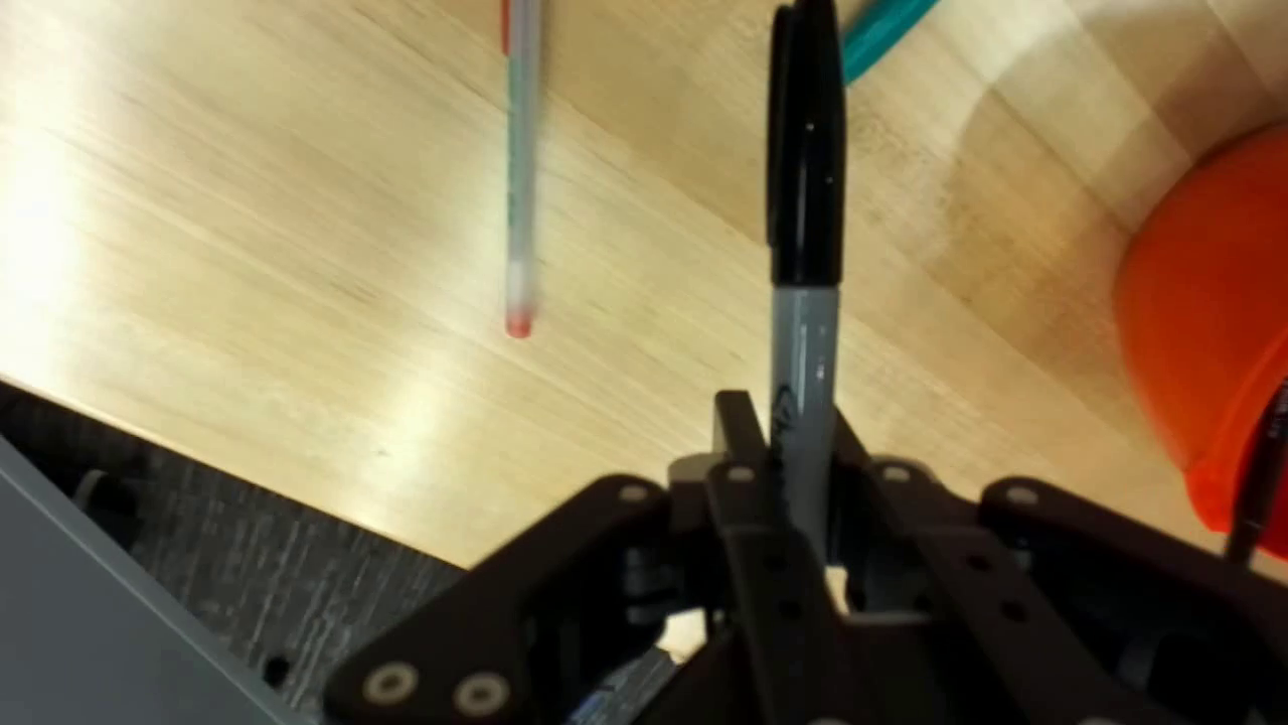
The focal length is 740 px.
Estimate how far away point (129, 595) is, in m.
1.569
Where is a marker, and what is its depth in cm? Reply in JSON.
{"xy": [808, 171], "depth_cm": 13.1}
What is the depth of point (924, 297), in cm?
25.8
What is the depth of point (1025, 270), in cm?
25.5
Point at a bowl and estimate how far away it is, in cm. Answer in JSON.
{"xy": [1197, 291], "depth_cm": 21.0}
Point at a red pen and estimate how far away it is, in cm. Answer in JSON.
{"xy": [521, 190], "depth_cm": 22.0}
